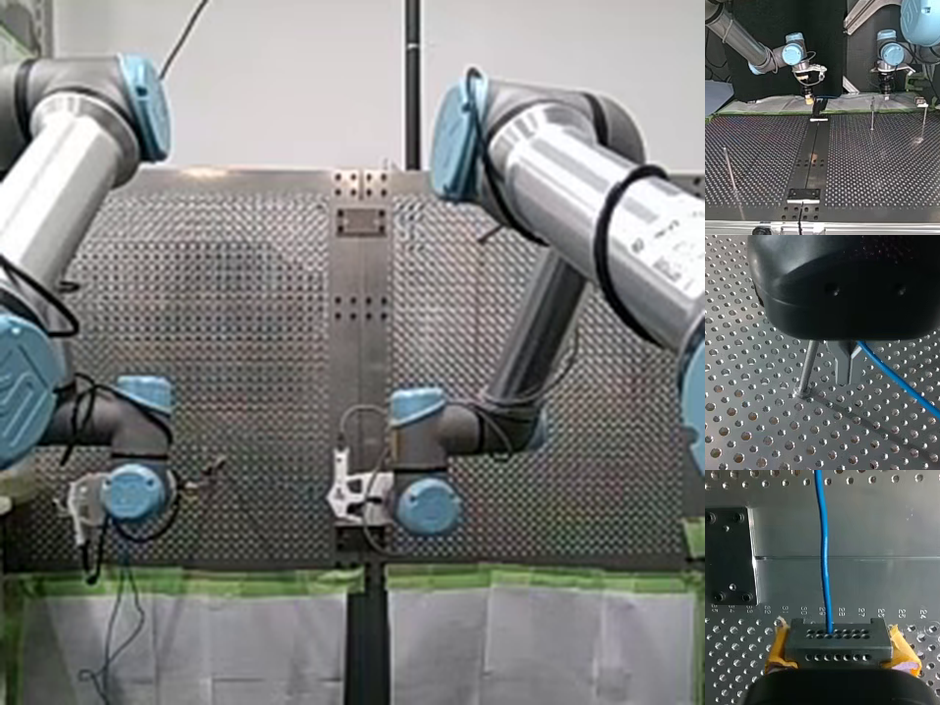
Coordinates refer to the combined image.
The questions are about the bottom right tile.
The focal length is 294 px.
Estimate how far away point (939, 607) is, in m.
0.283
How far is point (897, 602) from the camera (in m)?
0.289
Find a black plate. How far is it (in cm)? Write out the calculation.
Position in the image: (728, 555)
Edges: (723, 507), (731, 604)
Size in pixels = √((731 − 723)² + (604 − 507)²) = 97 px
Real size ≈ 9.8 cm
Depth = focal length × real size / size in pixels = 294 × 9.8 / 97 = 29.7 cm
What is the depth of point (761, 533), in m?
0.292
